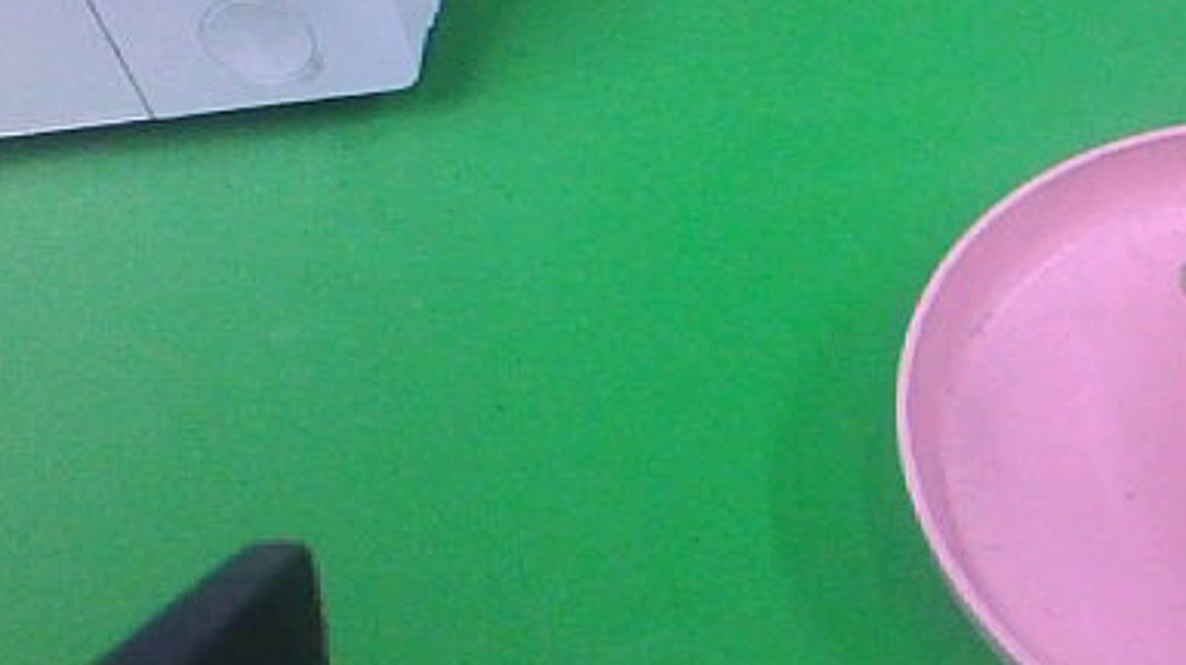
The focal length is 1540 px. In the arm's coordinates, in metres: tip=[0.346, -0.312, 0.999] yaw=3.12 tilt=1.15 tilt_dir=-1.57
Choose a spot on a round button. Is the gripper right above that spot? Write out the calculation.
Round button: pixel (263, 38)
Spot straight below the gripper: below the picture
Offset right in the picture ≈ -0.166 m
Offset up in the picture ≈ 0.335 m
Picture right, in the arm's axes = (cos(yaw), sin(yaw)) = (cos(3.12), sin(3.12)) = (-1.000, 0.022)
Picture up, in the arm's axes = (-sin(yaw), cos(yaw)) = (-0.022, -1.000)
Move = offset right × picture right + offset up × picture up = -0.166 × (-1.000, 0.022) + 0.335 × (-0.022, -1.000) = (0.159, -0.339) m
Target = tip + move = (0.346, -0.312) + (0.159, -0.339) = (0.505, -0.651) m
Distance to move = √(0.159² + (-0.339)²) = 0.374 m
Lined up (within 0.02 m)? 0.374 ≥ 0.02, so no
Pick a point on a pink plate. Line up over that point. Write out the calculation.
Pink plate: pixel (1092, 543)
Spot straight below the gripper: below the picture
Offset right in the picture ≈ 0.077 m
Offset up in the picture ≈ 0.158 m
Picture right, in the arm's axes = (cos(yaw), sin(yaw)) = (cos(3.12), sin(3.12)) = (-1.000, 0.022)
Picture up, in the arm's axes = (-sin(yaw), cos(yaw)) = (-0.022, -1.000)
Move = offset right × picture right + offset up × picture up = 0.077 × (-1.000, 0.022) + 0.158 × (-0.022, -1.000) = (-0.080, -0.156) m
Target = tip + move = (0.346, -0.312) + (-0.080, -0.156) = (0.266, -0.468) m
Distance to move = √((-0.080)² + (-0.156)²) = 0.175 m
Lined up before moving (within 0.02 m)? 0.175 ≥ 0.02, so no
